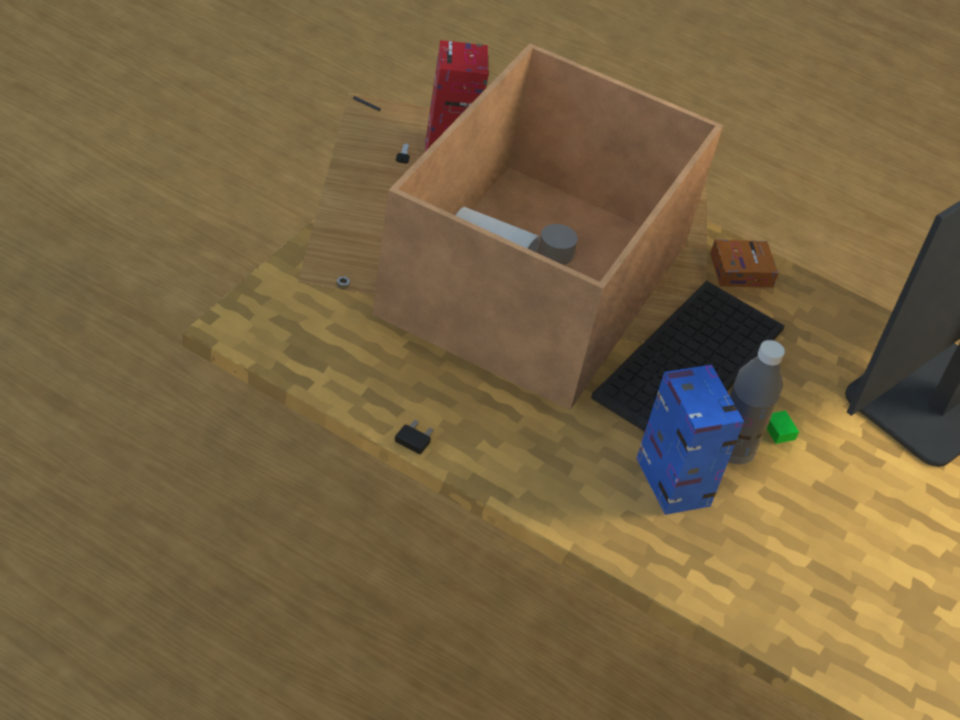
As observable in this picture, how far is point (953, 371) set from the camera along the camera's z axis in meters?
2.112

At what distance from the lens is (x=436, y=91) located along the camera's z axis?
2.272 meters

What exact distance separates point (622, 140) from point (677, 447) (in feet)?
1.806

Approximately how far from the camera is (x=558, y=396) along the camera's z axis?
6.814 ft

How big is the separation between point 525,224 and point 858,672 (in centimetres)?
81.8

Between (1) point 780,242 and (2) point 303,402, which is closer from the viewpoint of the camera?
(2) point 303,402

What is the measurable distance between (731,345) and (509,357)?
32.5 centimetres

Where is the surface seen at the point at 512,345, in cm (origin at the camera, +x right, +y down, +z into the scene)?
(4.2, -1.9, 206.0)

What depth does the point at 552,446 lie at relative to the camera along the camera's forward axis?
2.035m

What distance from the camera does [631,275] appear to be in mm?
2058

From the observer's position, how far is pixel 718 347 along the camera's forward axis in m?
2.184

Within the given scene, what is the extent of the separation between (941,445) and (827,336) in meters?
0.232

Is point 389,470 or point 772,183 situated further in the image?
point 772,183

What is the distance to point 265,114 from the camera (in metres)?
3.496

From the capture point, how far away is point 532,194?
7.781 feet

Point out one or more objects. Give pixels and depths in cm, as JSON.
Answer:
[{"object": "keyboard", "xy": [685, 344], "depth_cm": 217.9}, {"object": "cylinder", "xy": [558, 243], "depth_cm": 225.4}]

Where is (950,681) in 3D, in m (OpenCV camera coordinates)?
(0.550, 0.376, 1.868)

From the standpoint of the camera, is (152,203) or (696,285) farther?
(152,203)
